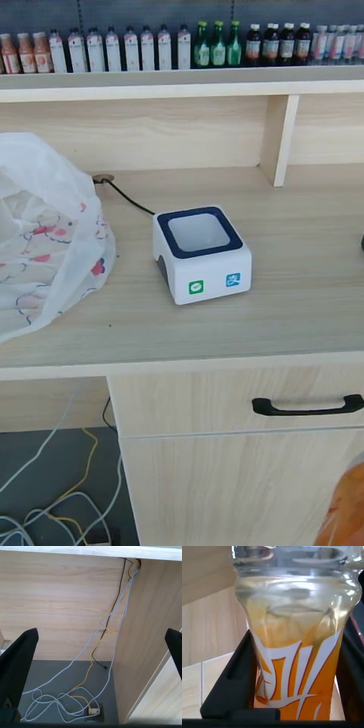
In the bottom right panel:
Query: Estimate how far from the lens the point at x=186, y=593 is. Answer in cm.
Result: 122.1cm
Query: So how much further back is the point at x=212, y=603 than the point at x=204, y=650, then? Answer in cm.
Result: 17.8cm
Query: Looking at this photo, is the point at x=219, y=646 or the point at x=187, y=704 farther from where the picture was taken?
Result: the point at x=219, y=646
